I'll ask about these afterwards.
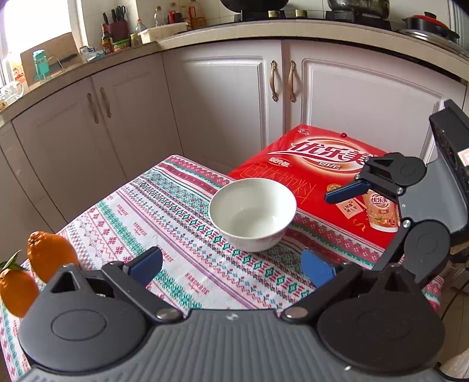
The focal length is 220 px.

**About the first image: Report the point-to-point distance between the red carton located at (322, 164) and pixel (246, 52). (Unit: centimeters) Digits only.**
48.7

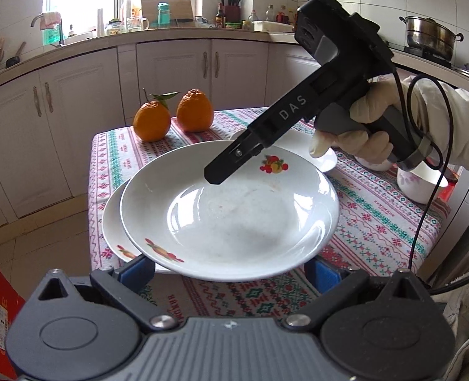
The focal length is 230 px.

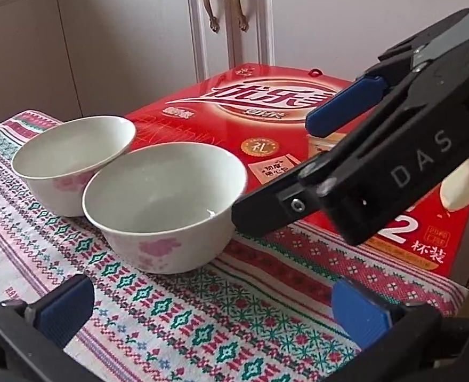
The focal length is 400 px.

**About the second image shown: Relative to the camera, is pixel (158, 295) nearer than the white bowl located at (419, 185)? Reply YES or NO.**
YES

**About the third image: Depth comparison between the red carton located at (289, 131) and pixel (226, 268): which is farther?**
red carton located at (289, 131)

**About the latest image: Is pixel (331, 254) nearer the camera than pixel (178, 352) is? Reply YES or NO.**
NO

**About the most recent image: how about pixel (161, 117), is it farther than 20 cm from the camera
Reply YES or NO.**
YES

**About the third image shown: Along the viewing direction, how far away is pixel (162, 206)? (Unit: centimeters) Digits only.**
29.5

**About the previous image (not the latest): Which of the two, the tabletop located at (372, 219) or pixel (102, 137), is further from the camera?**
pixel (102, 137)

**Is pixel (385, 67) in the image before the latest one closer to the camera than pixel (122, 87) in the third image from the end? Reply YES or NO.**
YES

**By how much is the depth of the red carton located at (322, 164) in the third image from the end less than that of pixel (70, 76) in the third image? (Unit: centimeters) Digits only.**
72.8

